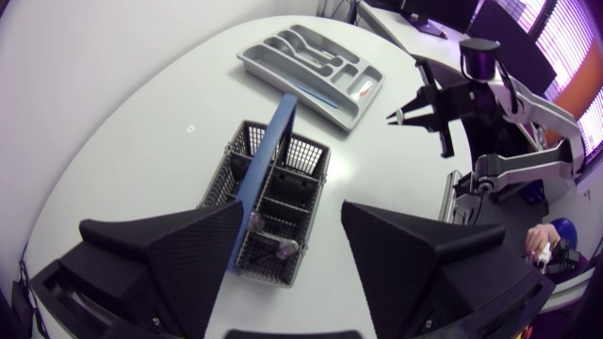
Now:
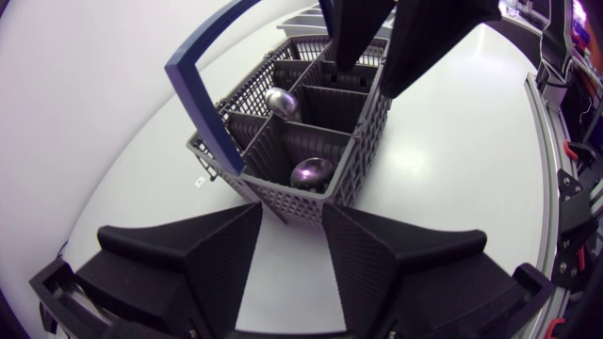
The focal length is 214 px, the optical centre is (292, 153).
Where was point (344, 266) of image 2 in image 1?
on the gripper
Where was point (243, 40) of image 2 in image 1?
[200, 46]
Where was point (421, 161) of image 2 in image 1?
[327, 244]
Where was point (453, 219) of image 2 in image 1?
[339, 287]
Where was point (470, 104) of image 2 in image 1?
[384, 197]
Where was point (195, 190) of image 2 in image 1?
hidden
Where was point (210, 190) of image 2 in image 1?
hidden
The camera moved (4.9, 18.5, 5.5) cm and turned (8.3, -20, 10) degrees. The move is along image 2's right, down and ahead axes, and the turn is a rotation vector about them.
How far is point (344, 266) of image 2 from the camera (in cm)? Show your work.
Same point in image 1: it moves with the camera, so can't triangulate
Depth ≈ 7.3 cm
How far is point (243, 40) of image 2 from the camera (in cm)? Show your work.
Same point in image 1: (200, 46)
Lens distortion: too large to triangulate
Depth ≈ 68.1 cm
